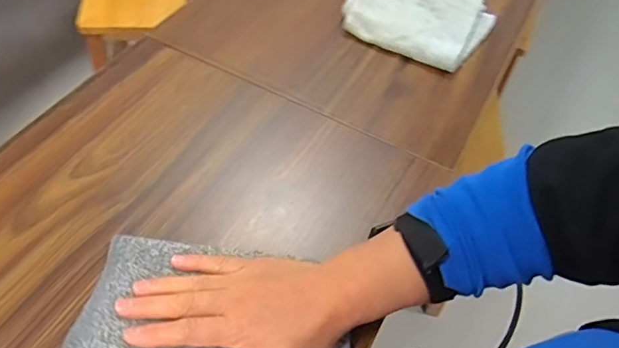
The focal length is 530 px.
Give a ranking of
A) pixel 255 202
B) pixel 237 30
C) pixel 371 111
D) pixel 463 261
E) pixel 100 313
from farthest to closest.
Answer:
pixel 237 30 → pixel 371 111 → pixel 255 202 → pixel 100 313 → pixel 463 261

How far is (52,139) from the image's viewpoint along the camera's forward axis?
53.7 centimetres

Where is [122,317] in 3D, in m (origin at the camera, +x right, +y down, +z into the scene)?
(-0.147, 0.113, 0.409)

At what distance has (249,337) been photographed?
15.26 inches

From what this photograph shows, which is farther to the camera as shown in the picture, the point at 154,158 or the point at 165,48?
the point at 165,48

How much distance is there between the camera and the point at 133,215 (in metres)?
0.481

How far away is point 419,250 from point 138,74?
39.6 cm

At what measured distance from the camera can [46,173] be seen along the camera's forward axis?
1.658 ft

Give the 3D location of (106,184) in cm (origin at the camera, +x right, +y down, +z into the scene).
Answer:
(-19.3, 1.0, 49.8)

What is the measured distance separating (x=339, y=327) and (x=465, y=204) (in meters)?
0.129

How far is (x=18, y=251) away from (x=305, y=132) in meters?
0.295

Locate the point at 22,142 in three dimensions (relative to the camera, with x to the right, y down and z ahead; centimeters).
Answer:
(-29.2, -3.2, 53.1)

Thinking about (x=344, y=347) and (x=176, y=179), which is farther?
(x=176, y=179)

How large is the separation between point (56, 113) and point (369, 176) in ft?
1.117

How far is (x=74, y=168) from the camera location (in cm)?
51.2

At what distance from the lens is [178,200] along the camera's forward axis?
1.655 ft

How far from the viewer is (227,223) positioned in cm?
49.9

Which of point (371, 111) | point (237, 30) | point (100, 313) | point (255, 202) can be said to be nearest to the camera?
point (100, 313)

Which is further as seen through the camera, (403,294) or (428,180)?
(428,180)

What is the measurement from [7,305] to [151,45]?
0.346 meters

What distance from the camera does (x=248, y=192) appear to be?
0.519 m

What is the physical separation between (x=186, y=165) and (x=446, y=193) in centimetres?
26.7

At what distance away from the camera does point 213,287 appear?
41.9cm
